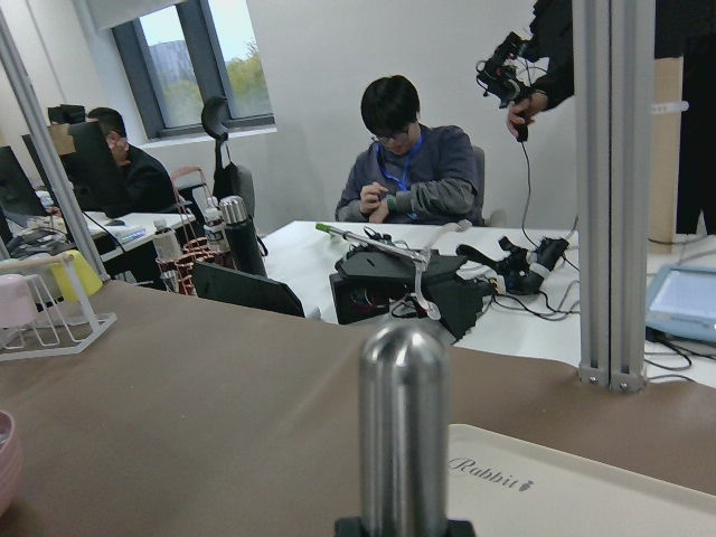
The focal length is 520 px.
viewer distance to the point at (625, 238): 52.3 cm.
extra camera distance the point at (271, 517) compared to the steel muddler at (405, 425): 42.0 cm.
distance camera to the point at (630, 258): 53.0 cm.
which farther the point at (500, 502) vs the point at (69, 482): The point at (69, 482).
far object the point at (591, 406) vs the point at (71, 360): The point at (71, 360).
